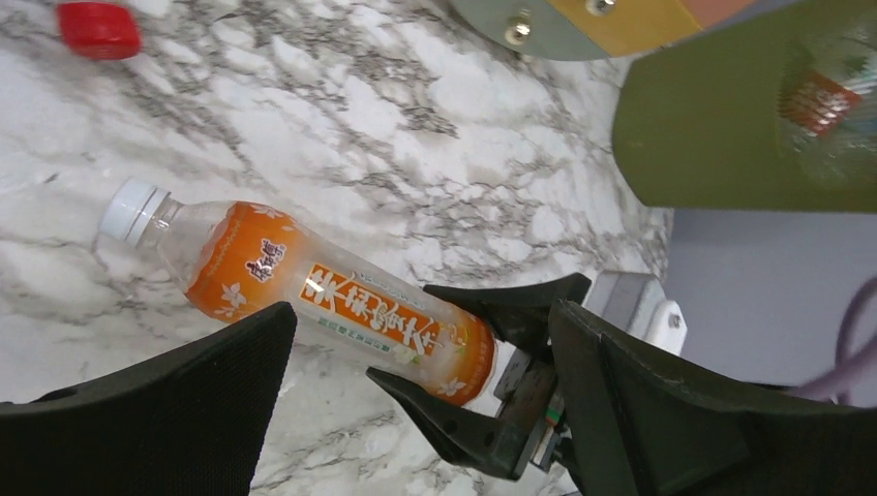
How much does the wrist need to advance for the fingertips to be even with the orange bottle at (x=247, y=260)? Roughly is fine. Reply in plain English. 5 centimetres in the pointing direction.
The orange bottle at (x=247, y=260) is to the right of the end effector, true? No.
